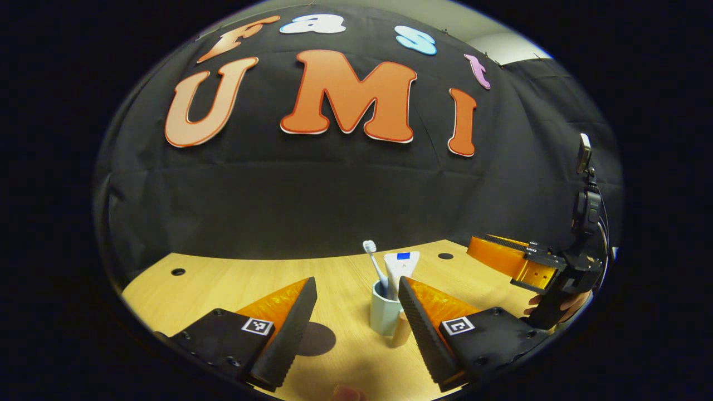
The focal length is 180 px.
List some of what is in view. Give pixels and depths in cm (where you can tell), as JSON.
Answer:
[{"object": "pale blue-green cup", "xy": [383, 316], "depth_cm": 23.0}, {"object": "dark round coaster", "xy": [318, 338]}, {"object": "wooden desktop", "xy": [223, 289], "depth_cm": 31.5}, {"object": "white toothbrush", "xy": [370, 250]}, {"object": "white toothpaste tube", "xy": [402, 266]}]

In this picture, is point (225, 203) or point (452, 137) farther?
point (452, 137)

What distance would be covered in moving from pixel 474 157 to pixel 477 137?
0.105 metres

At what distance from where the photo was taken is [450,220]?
684 mm

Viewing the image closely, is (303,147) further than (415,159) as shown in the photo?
No

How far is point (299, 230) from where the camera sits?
1.703 feet

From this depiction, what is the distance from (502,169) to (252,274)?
47.06 inches

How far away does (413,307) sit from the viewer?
0.094m

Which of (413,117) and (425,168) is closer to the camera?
(413,117)

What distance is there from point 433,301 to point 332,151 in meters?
0.448

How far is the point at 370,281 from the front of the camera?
0.447 m

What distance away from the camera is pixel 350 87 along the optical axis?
392mm

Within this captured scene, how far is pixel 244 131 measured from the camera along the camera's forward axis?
364 millimetres

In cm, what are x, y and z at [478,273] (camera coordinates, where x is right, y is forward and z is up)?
(38.9, 42.6, -24.5)

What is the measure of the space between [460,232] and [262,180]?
0.843 metres

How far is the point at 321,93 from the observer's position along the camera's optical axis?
1.245ft

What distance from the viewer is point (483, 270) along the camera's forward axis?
0.439m

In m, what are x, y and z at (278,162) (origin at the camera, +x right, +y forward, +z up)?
(-0.205, 0.427, 0.128)
